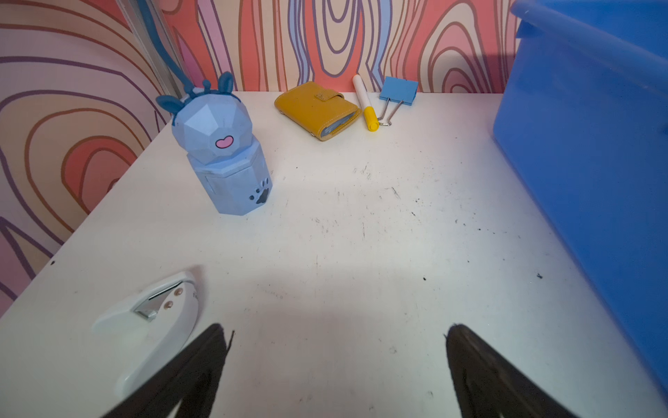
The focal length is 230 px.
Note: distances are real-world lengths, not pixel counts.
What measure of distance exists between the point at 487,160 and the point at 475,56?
203mm

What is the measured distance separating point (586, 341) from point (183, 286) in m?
0.28

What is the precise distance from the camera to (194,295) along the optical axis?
0.17 metres

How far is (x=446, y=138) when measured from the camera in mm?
299

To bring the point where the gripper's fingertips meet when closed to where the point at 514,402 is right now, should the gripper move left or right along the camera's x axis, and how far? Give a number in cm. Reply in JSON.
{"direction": "right", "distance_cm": 4.7}

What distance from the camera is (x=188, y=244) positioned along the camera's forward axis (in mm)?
210

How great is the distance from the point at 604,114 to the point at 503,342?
0.16 m

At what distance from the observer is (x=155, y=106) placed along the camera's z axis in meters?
0.38

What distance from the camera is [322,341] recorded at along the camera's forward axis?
161 millimetres

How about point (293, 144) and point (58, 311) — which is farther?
point (293, 144)

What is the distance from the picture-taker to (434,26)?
0.35 m

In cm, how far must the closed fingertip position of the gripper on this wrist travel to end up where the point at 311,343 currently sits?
7.7

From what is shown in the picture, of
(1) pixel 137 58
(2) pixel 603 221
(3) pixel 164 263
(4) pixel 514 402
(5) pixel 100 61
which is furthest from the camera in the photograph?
(1) pixel 137 58

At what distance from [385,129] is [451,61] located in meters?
0.18

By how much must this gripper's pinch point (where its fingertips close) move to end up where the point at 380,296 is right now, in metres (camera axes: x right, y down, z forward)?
(0.034, 0.015, 0.083)

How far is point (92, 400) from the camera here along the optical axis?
143mm

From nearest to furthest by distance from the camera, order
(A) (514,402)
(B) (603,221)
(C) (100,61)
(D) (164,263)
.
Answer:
1. (A) (514,402)
2. (B) (603,221)
3. (D) (164,263)
4. (C) (100,61)

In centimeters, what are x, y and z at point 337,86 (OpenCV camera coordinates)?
(0.3, -19.4, 40.9)

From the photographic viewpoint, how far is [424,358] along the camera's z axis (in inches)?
6.04

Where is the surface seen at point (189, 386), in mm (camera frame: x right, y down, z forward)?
(-46, 54, 74)

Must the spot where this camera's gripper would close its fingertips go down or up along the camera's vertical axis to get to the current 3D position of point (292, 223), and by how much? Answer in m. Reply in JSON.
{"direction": "up", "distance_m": 0.034}

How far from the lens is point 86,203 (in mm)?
280

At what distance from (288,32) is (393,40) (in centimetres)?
16.1

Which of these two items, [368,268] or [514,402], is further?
[368,268]

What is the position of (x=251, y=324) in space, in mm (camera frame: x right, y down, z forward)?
(-60, 80, 168)

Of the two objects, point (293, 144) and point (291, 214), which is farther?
point (293, 144)

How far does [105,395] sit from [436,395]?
0.20 meters
